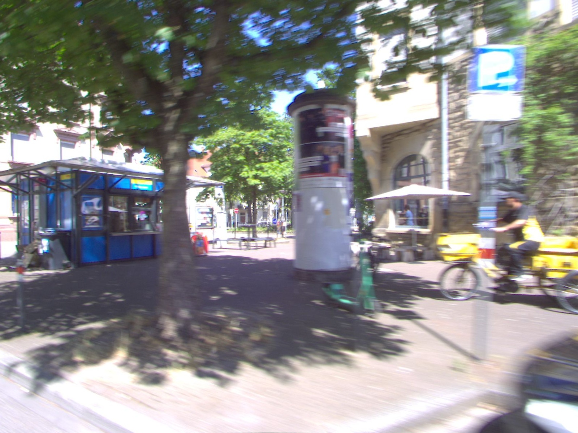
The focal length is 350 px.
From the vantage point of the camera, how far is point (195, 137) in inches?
154

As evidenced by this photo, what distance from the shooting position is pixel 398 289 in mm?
7022

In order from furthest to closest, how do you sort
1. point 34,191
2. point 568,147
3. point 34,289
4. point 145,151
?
1. point 34,191
2. point 568,147
3. point 34,289
4. point 145,151

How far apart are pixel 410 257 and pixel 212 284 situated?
629 centimetres

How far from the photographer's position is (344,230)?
793 cm

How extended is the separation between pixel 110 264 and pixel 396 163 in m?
10.2

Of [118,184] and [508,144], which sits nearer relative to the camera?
[118,184]

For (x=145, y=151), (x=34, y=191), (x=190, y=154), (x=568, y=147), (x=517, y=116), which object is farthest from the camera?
(x=34, y=191)

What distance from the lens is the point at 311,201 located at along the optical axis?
25.9ft

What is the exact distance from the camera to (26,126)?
6578mm

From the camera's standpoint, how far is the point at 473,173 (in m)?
10.4

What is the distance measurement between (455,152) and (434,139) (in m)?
0.96

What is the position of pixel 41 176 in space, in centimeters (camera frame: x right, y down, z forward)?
(-784, -120, 1079)

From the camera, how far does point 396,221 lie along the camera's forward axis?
528 inches

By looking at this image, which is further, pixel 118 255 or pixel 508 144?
pixel 508 144

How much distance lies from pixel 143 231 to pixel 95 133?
727cm

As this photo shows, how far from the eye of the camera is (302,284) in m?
7.52

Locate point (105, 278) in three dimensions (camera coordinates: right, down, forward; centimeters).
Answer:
(-437, 141, 816)

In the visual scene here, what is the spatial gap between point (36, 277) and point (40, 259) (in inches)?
69.4

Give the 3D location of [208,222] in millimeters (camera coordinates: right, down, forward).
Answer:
(-4452, 316, 19377)

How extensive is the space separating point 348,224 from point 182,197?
478 centimetres

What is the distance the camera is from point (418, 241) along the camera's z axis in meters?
12.1

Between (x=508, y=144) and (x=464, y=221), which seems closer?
(x=464, y=221)
